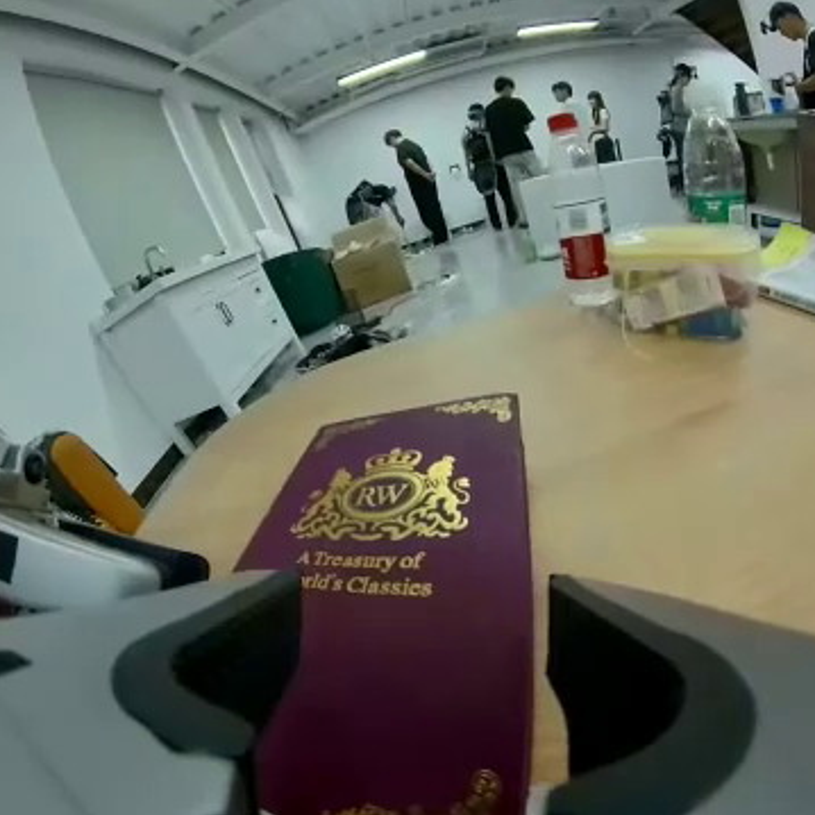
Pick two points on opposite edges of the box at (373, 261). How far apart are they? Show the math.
Actual size ≈ 55.8 cm
Endpoints: (337, 275), (401, 251)
Size in pixels = √((401 − 337)² + (275 − 251)²) = 68 px
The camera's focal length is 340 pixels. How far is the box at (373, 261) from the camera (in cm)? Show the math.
Distance from the camera = focal length × actual size / size in pixels = 340 × 55.8 / 68 = 279.0 cm
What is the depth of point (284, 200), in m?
3.738
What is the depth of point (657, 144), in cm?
363.9
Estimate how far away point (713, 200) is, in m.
0.239
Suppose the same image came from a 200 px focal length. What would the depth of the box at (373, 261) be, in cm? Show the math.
Distance from the camera = focal length × actual size / size in pixels = 200 × 55.8 / 68 = 164.1 cm
